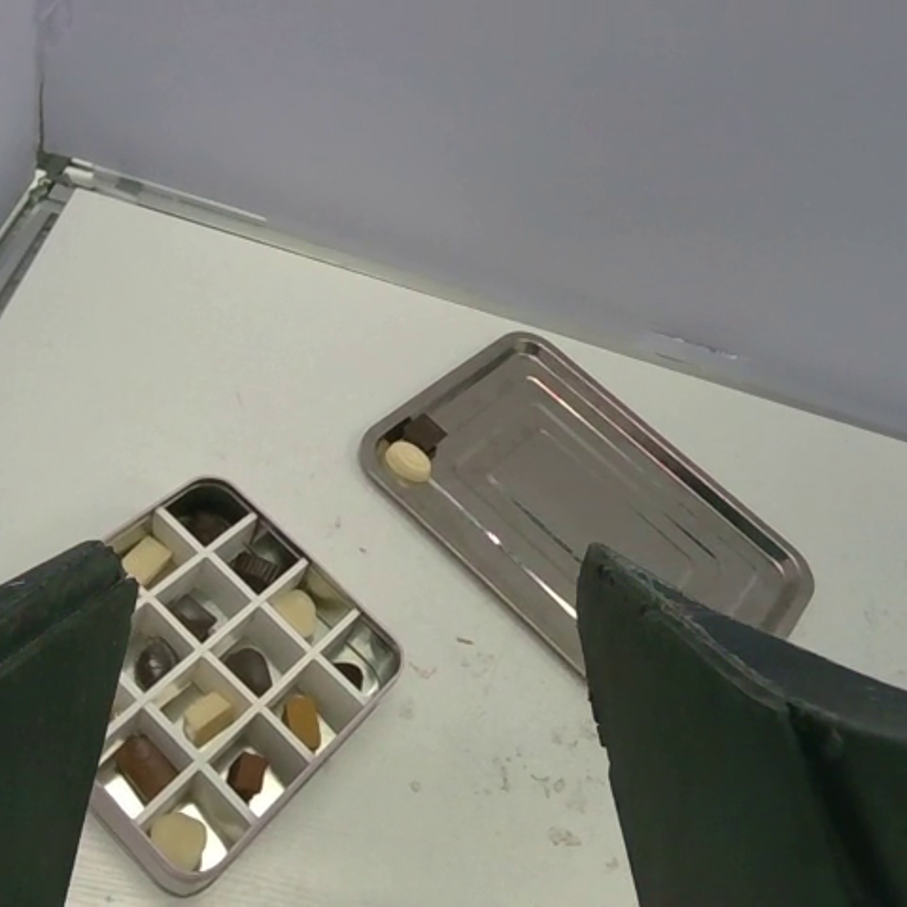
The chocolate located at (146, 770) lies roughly 34.0 cm from the fingertips.
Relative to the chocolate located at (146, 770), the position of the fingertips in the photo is higher.
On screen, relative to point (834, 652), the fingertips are higher.
